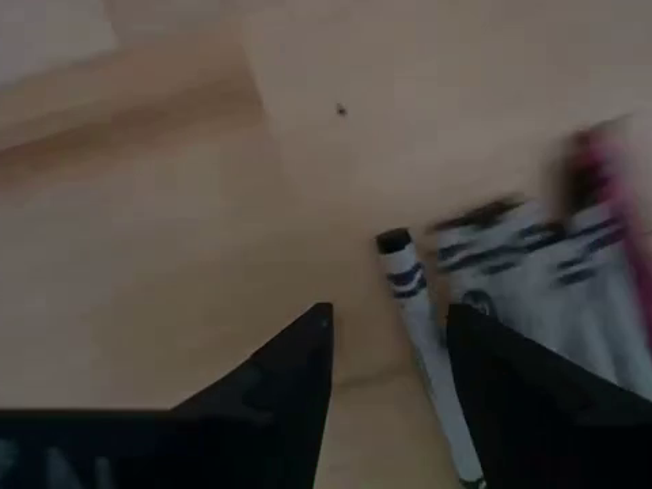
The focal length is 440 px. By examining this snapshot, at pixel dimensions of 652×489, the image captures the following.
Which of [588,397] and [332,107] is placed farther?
[332,107]

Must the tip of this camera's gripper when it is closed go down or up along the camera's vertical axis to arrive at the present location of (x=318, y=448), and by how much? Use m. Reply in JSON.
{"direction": "down", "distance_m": 0.020}

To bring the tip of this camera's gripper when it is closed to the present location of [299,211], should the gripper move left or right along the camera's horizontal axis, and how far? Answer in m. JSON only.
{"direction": "left", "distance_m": 0.023}

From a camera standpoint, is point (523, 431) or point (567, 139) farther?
point (567, 139)

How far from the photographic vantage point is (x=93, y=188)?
0.104m

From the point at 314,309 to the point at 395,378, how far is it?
32mm

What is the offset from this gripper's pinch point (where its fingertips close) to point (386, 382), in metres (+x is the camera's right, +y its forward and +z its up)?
(-0.001, 0.007, -0.016)

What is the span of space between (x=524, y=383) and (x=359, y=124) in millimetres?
68

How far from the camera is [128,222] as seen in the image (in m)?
0.106

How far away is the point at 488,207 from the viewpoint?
110 mm

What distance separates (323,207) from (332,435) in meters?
0.061

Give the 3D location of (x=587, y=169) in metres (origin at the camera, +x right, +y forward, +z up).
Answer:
(0.067, 0.109, 0.019)

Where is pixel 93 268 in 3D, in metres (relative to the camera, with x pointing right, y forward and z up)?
(-0.055, 0.107, -0.006)

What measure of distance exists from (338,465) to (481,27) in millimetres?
118

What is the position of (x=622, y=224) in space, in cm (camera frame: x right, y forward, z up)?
(7.7, 10.9, 0.5)

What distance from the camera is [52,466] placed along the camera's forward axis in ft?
0.119

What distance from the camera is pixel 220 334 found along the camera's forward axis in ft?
0.363

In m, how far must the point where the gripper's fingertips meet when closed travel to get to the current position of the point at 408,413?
0.027

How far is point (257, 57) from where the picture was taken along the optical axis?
102 mm

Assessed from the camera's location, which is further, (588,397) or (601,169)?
(601,169)

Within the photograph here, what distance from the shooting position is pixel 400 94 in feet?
0.344

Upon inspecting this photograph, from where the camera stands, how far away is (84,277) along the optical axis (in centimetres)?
10.7

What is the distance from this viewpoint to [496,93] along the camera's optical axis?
106mm

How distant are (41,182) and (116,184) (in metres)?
0.016

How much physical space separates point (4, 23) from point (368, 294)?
0.100 m
